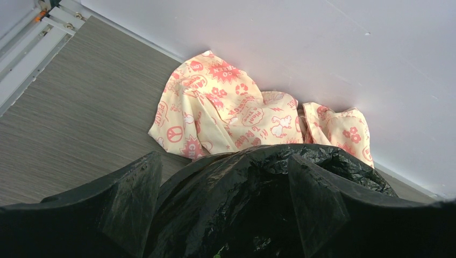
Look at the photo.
The off-center distance of the printed cloth located at (217,116) from the gripper centerline is 1.4 centimetres left.
